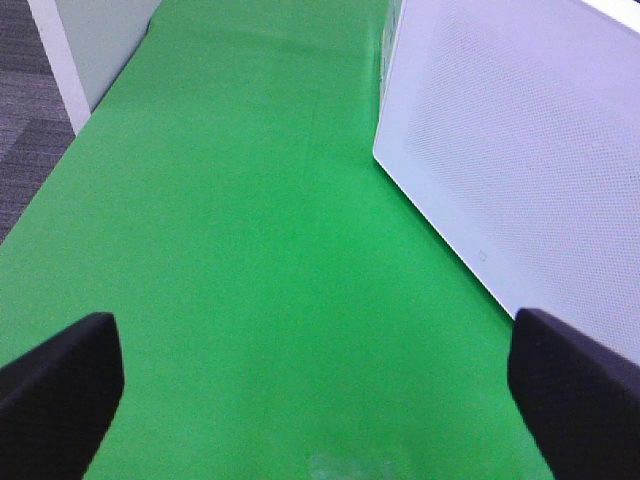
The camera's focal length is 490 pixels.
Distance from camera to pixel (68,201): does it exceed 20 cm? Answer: yes
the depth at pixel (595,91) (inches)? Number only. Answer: 11.3
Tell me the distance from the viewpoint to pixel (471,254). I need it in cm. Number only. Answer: 44.0
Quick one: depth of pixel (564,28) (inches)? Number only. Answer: 11.4
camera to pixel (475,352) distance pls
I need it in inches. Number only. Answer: 15.8
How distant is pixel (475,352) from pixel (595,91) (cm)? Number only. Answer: 21.8
